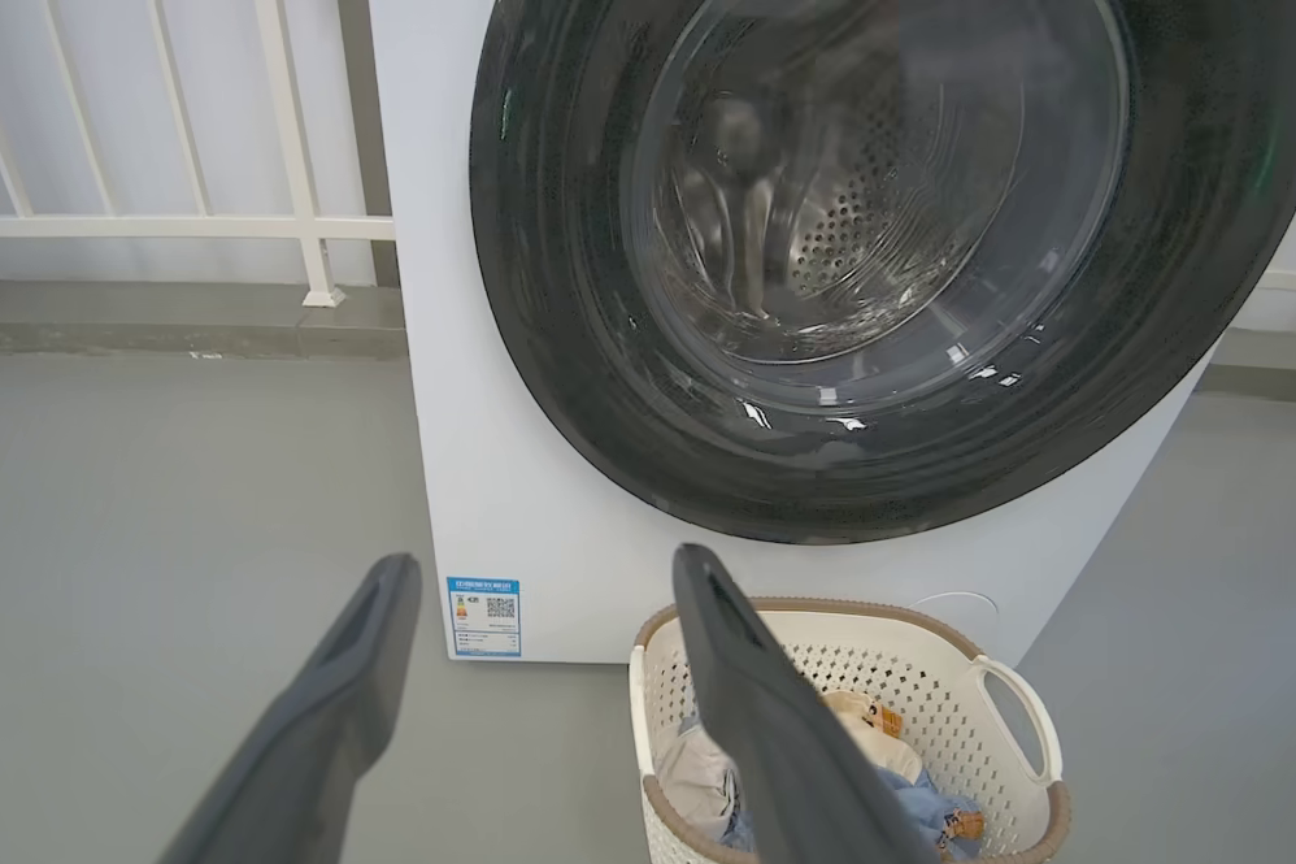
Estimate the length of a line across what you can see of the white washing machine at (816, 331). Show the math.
Real size ≈ 51.5 cm
Opposite edges: (408, 331), (1221, 331)
Size in pixels = 1221 − 408 = 813 px
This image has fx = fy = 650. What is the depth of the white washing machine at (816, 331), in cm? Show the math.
Distance from the camera = focal length × real size / size in pixels = 650 × 51.5 / 813 = 41.2 cm
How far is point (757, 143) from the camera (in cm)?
41.3
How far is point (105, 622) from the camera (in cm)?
68.3
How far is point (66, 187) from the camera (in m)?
1.18
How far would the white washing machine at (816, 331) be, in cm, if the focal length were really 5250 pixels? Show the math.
Distance from the camera = focal length × real size / size in pixels = 5250 × 51.5 / 813 = 332.6 cm
